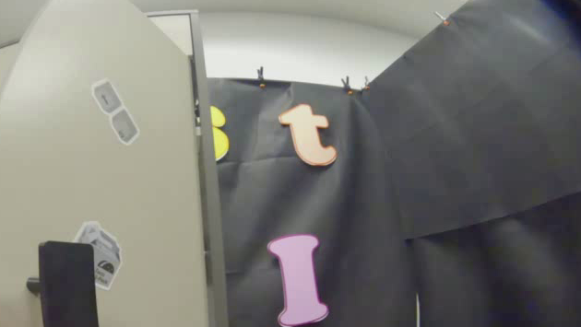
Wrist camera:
- camera depth of the point at (298, 317): 74.2 centimeters
- the point at (204, 134) distance from viewpoint: 37.5 centimeters
- depth to the point at (377, 287): 89.5 centimeters
- straight-line distance the point at (134, 320) to the point at (298, 317): 68.0 centimeters
